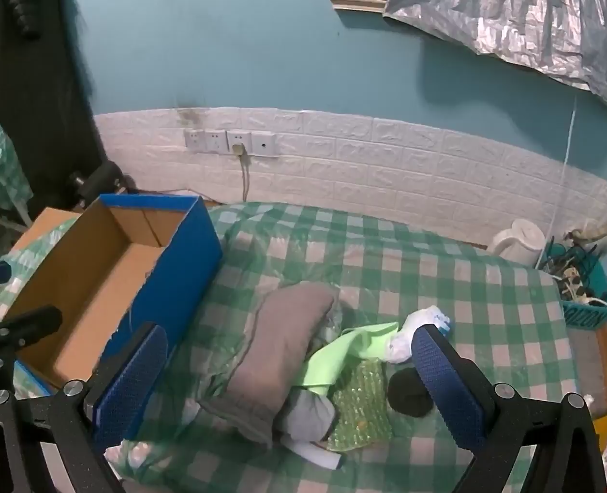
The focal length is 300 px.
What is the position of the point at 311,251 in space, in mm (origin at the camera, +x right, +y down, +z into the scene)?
(12, 8, 457)

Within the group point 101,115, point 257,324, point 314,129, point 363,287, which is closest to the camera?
point 257,324

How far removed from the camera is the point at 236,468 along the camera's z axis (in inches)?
9.64

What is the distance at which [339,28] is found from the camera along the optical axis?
0.58m

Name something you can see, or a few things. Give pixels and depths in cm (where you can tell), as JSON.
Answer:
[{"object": "empty blue cardboard box", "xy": [108, 277], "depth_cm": 43.2}, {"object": "white kettle", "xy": [520, 239], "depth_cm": 64.4}, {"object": "grey folded cloth", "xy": [281, 354], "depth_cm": 28.6}, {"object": "power strip", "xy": [576, 282]}, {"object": "grey-white sock", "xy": [310, 417], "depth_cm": 27.0}, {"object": "green-white checked cover", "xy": [446, 277], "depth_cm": 42.1}]

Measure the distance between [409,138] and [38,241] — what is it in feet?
3.15

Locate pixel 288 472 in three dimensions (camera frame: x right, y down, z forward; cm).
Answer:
(-1.2, 23.6, 24.6)

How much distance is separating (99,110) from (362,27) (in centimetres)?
102.9

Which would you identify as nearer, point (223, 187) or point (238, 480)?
point (238, 480)

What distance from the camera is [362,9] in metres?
0.51

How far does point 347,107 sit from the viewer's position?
0.73 meters

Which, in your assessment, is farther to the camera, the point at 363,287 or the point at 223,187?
the point at 223,187

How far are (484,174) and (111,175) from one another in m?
1.33

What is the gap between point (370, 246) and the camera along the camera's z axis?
45.2 centimetres

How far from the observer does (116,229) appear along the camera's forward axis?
462 millimetres

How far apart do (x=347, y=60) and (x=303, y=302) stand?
2.012ft

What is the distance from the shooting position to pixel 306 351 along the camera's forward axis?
312 millimetres

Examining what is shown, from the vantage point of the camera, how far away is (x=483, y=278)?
412mm
